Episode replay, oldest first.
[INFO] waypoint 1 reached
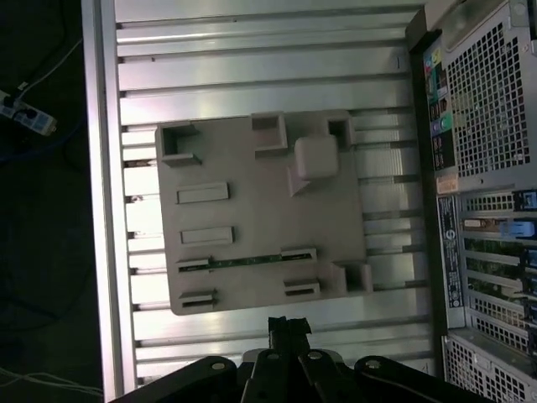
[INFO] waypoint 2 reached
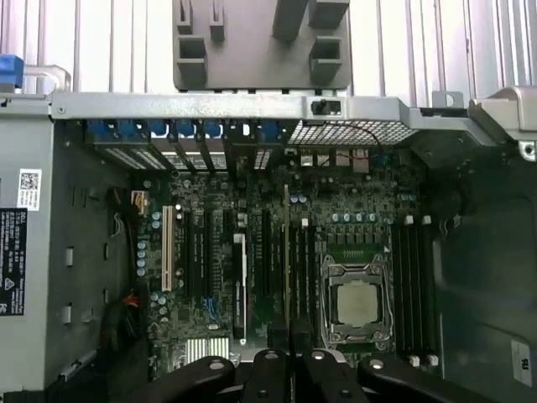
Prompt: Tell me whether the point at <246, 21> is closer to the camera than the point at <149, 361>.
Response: Nope.

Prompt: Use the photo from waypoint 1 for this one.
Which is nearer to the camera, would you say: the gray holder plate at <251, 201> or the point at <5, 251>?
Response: gray holder plate at <251, 201>

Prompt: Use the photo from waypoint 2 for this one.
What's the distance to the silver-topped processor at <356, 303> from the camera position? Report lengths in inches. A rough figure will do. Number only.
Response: 14

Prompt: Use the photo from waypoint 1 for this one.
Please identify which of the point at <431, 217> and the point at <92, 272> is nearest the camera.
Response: point at <431, 217>

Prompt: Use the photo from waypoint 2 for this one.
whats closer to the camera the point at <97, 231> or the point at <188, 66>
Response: point at <97, 231>

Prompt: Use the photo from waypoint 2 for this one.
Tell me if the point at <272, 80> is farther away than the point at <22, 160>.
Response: Yep.

